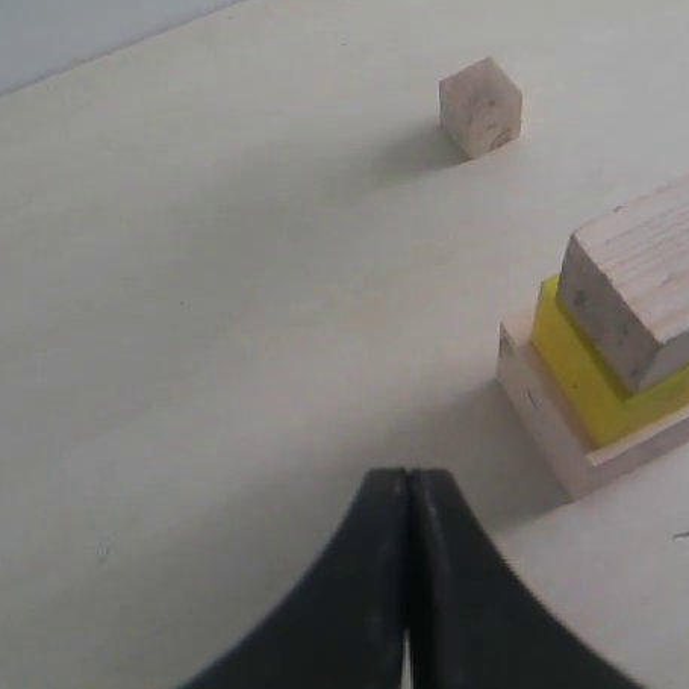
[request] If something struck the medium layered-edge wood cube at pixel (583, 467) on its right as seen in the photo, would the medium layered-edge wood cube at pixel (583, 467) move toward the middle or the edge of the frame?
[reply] the middle
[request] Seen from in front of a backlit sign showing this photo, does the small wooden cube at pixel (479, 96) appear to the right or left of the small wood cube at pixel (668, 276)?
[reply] left
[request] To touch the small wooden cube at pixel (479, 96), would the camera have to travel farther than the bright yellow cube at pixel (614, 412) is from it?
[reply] yes
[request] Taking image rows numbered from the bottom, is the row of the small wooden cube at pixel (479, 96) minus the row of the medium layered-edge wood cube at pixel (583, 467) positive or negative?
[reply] positive
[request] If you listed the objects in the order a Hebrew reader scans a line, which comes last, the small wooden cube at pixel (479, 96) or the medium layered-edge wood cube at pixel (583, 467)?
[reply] the small wooden cube
